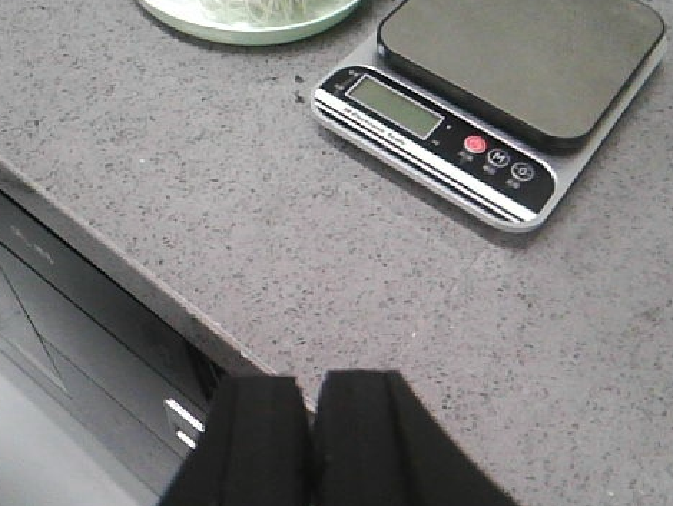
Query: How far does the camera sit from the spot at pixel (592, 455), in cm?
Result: Somewhere near 32.3 cm.
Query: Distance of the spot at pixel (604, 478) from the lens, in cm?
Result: Somewhere near 31.8 cm.
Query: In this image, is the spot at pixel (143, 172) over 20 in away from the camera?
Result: No
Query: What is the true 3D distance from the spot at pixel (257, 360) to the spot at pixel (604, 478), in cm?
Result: I'd say 16.0 cm.
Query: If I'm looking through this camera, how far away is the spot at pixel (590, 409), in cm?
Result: Depth: 33.5 cm.
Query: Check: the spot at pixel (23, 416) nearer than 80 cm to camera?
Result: No
